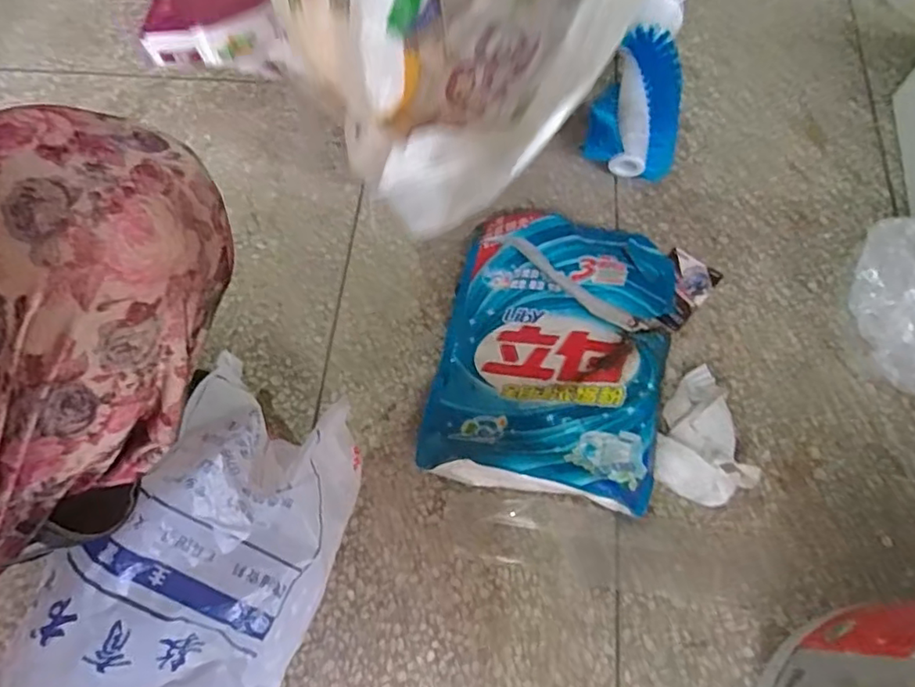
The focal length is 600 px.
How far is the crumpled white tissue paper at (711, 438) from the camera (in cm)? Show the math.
Edges: (676, 386), (727, 501)
Real size ≈ 11.4 cm
Size in the image = sqrt((727 - 676)^2 + (501 - 386)^2) = 126 px
Depth = focal length * real size / size in the image = 600 * 11.4 / 126 = 54.3 cm
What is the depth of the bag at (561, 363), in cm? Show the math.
Edges: (571, 219), (517, 489)
Real size ≈ 26.6 cm
Size in the image = sqrt((571 - 517)^2 + (489 - 219)^2) = 275 px
Depth = focal length * real size / size in the image = 600 * 26.6 / 275 = 58.0 cm
